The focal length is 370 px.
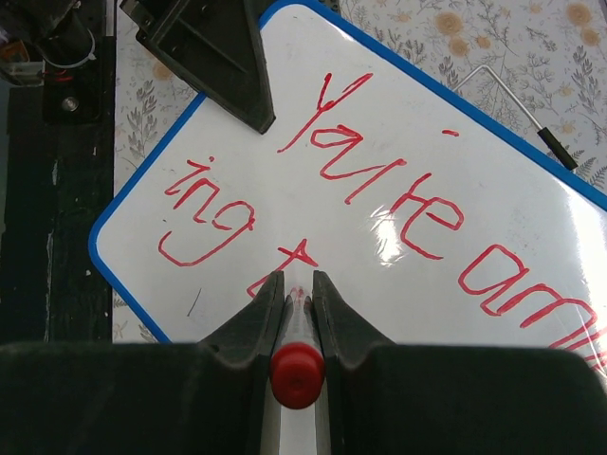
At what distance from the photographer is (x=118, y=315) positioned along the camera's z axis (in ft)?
1.34

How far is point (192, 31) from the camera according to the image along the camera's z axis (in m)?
0.21

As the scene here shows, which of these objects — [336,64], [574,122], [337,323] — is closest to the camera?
[337,323]

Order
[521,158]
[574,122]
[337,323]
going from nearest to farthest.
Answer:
1. [337,323]
2. [521,158]
3. [574,122]

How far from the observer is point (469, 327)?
186 mm

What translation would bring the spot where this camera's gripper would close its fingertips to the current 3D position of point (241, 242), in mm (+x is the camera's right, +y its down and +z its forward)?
(-34, -13, 62)

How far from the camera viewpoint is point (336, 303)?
0.364ft

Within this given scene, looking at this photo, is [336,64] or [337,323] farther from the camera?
[336,64]

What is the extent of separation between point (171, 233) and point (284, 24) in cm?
14.2

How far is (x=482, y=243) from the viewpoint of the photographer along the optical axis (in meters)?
0.18

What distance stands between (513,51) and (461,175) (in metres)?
0.46

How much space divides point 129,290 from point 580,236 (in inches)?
9.69

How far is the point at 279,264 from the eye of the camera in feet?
0.68

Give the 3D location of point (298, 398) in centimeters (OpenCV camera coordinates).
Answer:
(-0.1, 3.2, 7.2)

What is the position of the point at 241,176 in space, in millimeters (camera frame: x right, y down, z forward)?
(-36, -32, 216)

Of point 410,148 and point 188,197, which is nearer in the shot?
point 410,148

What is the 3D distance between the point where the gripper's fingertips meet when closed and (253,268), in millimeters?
65

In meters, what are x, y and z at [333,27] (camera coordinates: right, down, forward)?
(0.017, -0.117, 0.213)

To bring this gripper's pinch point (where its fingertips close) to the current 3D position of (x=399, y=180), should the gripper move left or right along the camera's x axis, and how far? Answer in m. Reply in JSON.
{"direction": "right", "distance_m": 0.052}

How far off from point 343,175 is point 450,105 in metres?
0.07

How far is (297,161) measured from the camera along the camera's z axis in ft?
0.69

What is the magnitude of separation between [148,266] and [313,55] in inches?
6.22

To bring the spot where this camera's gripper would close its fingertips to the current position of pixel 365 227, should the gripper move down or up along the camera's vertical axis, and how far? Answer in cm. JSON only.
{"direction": "up", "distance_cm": 2.2}

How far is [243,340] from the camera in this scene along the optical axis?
8.3 centimetres

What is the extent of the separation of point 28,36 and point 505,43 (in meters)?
0.60

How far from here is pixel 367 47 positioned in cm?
20.7

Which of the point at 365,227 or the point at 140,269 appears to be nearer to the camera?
the point at 365,227
